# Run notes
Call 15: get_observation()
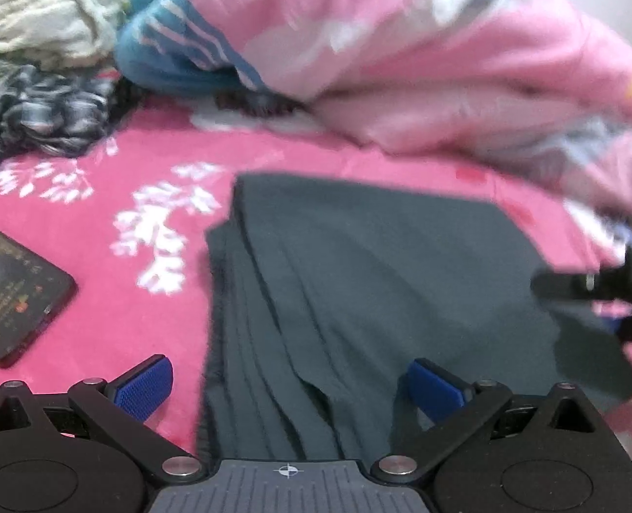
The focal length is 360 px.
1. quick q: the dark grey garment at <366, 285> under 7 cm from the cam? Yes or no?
No
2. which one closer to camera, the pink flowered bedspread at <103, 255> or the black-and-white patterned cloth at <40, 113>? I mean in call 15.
pink flowered bedspread
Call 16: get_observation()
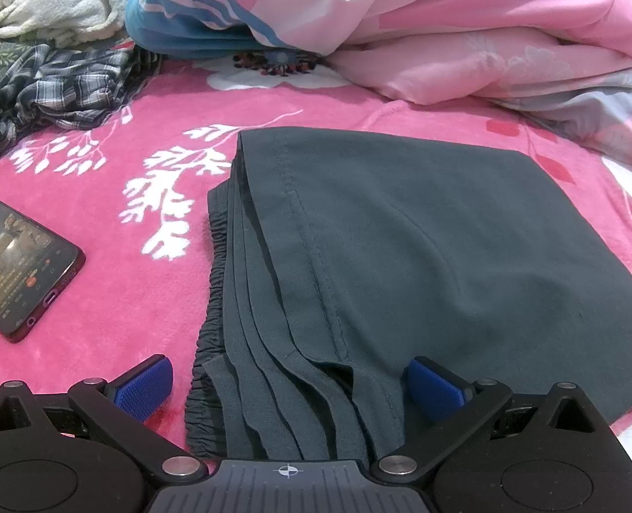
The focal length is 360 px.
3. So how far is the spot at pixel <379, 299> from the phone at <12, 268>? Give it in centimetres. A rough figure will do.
23
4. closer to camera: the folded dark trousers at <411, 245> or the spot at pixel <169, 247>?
folded dark trousers at <411, 245>
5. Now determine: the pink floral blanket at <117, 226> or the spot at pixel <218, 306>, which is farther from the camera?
pink floral blanket at <117, 226>
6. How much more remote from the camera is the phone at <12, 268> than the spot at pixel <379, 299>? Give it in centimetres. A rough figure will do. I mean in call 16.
3
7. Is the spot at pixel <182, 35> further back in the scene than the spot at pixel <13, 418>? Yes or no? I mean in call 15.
Yes
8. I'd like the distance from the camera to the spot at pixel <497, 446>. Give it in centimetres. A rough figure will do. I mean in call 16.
6
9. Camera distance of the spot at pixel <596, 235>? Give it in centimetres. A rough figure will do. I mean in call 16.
22
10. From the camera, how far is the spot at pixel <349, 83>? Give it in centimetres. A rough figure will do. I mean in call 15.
41
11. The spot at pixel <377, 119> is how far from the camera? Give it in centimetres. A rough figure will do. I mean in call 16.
34
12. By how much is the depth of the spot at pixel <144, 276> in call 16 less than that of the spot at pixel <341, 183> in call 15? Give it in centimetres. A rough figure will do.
4
